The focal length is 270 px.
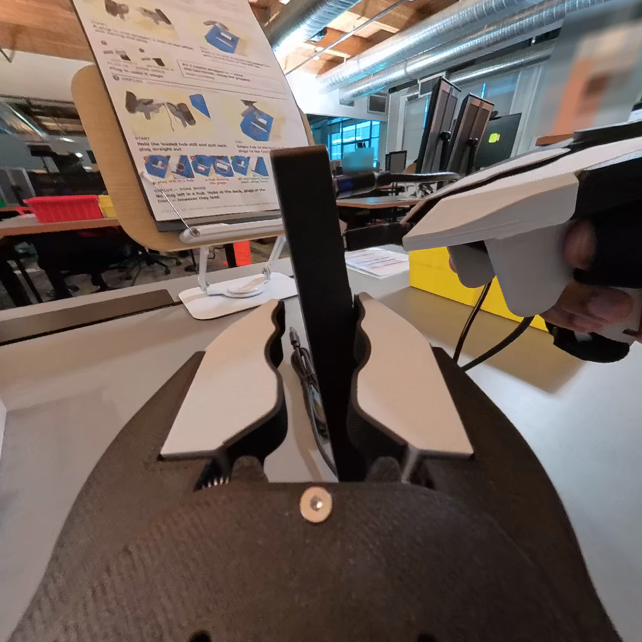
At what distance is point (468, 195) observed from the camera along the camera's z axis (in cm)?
10.2

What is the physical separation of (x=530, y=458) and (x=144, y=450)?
0.09 metres

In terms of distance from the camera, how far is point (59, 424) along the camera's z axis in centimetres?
25.3

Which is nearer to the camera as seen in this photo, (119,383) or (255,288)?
(119,383)

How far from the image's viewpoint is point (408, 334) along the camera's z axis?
10.1 centimetres

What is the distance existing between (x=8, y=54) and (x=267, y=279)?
7.72 meters

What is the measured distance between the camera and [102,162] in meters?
0.33

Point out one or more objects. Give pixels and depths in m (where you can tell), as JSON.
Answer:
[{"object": "coiled cable", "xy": [302, 361]}, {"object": "black USB hub", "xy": [312, 243], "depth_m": 0.106}, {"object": "document stand", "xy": [239, 292], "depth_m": 0.518}, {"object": "yellow bin", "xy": [441, 274], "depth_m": 0.478}]

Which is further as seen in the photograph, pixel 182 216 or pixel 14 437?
pixel 182 216

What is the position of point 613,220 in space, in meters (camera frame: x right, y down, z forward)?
(0.102, -0.035, 0.094)

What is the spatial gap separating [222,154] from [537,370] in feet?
1.65

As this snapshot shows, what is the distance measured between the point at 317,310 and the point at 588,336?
0.538ft

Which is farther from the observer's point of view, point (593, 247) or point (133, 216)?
point (133, 216)

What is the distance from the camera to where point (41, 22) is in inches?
160.19

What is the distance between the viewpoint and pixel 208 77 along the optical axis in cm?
40.5

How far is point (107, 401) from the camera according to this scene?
27.8 cm

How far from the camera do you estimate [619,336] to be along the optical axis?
148 mm

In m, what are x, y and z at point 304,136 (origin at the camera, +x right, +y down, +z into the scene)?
(-0.030, -0.330, 0.482)
